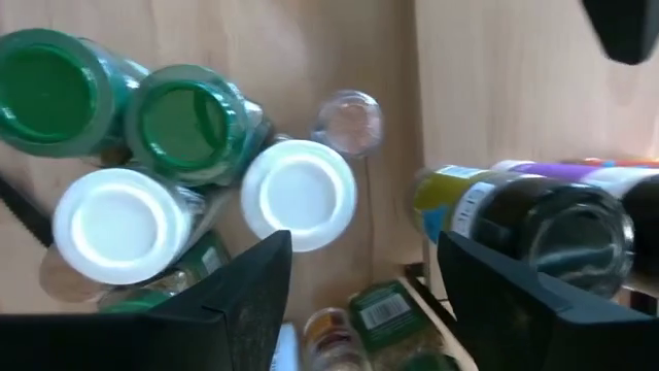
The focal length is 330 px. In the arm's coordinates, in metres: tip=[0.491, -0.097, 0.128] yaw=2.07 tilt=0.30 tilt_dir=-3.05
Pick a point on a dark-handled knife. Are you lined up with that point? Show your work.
Dark-handled knife: pixel (19, 202)
Where the gripper would land: (354, 226)
Offset right in the image ≈ -0.199 m
Offset up in the image ≈ -0.001 m
Image right, in the arm's axes = (cos(yaw), sin(yaw)) = (cos(2.07), sin(2.07)) = (-0.479, 0.878)
Image up, in the arm's axes = (-sin(yaw), cos(yaw)) = (-0.878, -0.479)
Move = offset right × image right + offset up × image up = -0.199 × (-0.479, 0.878) + (-0.001) × (-0.878, -0.479) = (0.096, -0.174) m
Goal = tip + move = (0.491, -0.097) + (0.096, -0.174) = (0.587, -0.271) m
Length of the move = √(0.096² + (-0.174)²) = 0.199 m
Lined up (within 0.02 m)? 0.199 ≥ 0.02, so no
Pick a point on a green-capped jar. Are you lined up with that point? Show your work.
Green-capped jar: pixel (198, 129)
Where the gripper would land: (354, 226)
Offset right in the image ≈ -0.059 m
Offset up in the image ≈ 0.038 m
Image right, in the arm's axes = (cos(yaw), sin(yaw)) = (cos(2.07), sin(2.07)) = (-0.479, 0.878)
Image up, in the arm's axes = (-sin(yaw), cos(yaw)) = (-0.878, -0.479)
Move = offset right × image right + offset up × image up = -0.059 × (-0.479, 0.878) + 0.038 × (-0.878, -0.479) = (-0.005, -0.070) m
Goal = tip + move = (0.491, -0.097) + (-0.005, -0.070) = (0.486, -0.167) m
Length of the move = √((-0.005)² + (-0.070)²) = 0.070 m
Lined up (within 0.02 m)? 0.070 ≥ 0.02, so no
